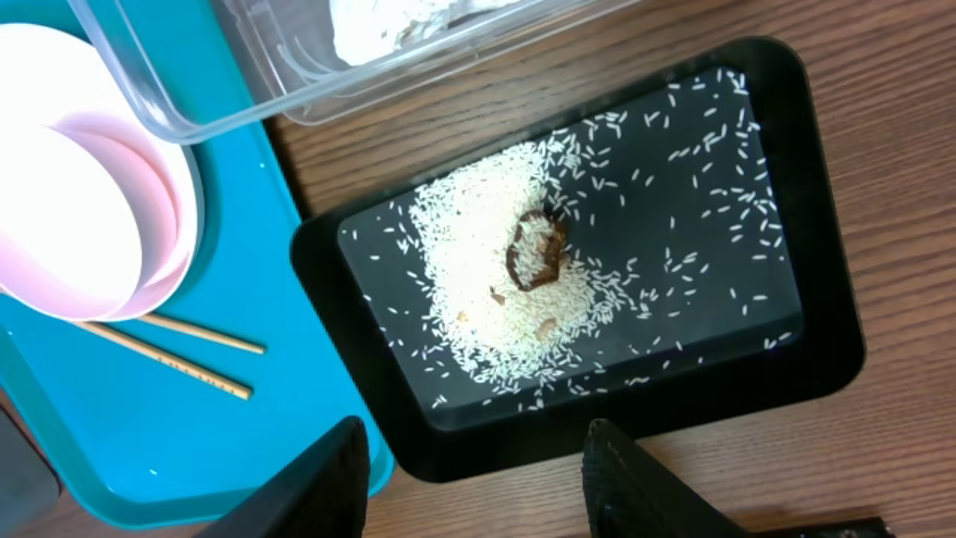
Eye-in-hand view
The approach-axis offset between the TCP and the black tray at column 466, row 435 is 19 centimeters.
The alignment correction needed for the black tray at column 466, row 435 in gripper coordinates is 1 centimeter to the left and 18 centimeters down.
